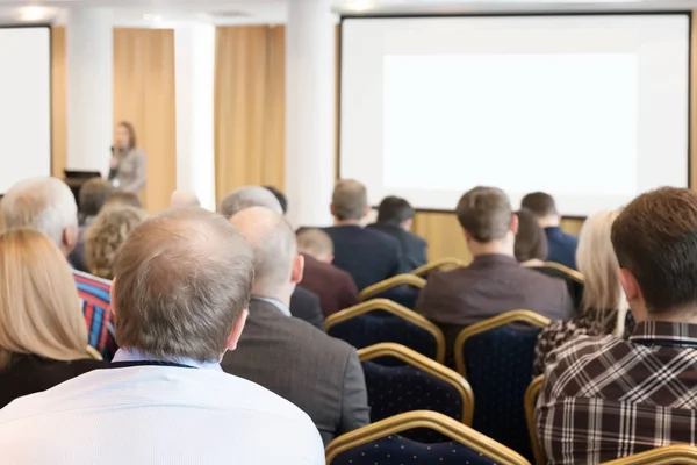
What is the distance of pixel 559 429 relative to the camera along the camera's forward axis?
2.16 meters

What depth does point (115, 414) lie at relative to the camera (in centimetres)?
131

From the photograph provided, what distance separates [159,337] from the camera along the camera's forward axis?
1.45 meters

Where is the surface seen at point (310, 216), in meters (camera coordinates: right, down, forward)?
(-0.35, -0.15, 9.52)

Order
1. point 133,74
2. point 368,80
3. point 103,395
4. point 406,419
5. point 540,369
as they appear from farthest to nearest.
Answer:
point 133,74 > point 368,80 > point 540,369 > point 406,419 > point 103,395

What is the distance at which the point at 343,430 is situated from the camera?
251 centimetres

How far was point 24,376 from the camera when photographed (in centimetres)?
235

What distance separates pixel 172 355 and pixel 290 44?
8224mm

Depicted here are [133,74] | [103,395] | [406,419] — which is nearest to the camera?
[103,395]

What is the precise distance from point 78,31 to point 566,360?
922cm

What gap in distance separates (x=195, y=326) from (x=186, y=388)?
13 cm

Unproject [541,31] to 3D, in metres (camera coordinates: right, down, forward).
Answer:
(1.84, -1.91, 9.66)

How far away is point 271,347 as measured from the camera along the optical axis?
253cm

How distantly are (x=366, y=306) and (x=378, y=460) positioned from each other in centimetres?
174

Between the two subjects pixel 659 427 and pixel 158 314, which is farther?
pixel 659 427

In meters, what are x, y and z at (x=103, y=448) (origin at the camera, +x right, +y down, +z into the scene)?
(-0.31, 0.27, 1.29)

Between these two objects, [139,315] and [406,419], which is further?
[406,419]

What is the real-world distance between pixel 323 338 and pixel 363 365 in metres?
0.31

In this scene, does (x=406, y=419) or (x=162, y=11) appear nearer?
(x=406, y=419)

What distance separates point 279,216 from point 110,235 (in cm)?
97

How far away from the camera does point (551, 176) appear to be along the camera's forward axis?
32.7ft

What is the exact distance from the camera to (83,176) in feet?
31.0

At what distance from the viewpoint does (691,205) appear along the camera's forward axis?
2104 millimetres
